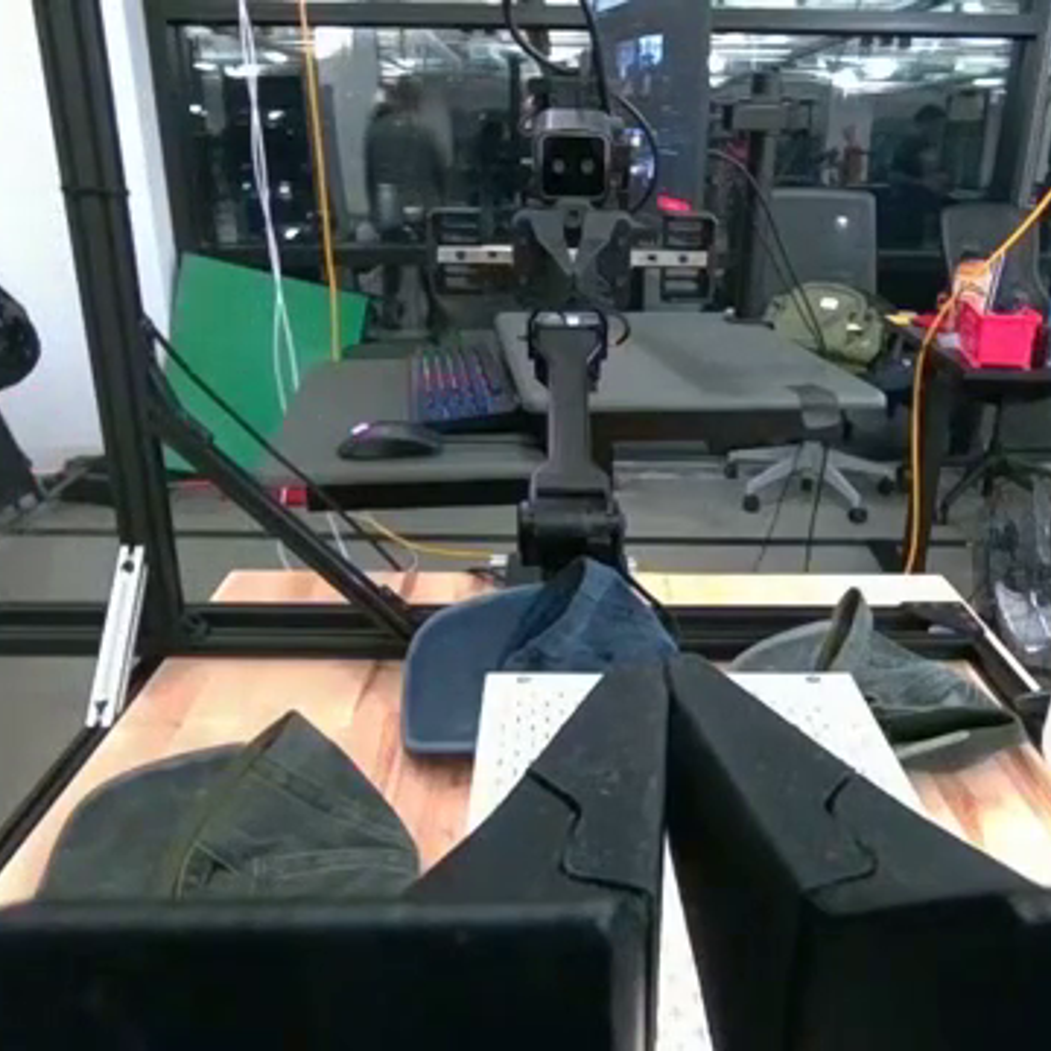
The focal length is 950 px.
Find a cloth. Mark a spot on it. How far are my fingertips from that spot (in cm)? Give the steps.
Where the fingertips would meet: pixel (672, 688), depth ≈ 10.9 cm
Cloth: pixel (261, 821), depth ≈ 58.8 cm
Forward = object depth − fingertip depth = 58.8 − 10.9 = 47.9 cm
Right of the fingertips ≈ -21.0 cm
Down from the fingertips ≈ 16.6 cm
Total distance = √(forward² + right² + down²) = √(47.9² + (-21.0)² + 16.6²) = 54.9 cm
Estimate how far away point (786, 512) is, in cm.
343.4
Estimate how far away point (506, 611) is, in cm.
79.0
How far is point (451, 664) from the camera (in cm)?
77.1
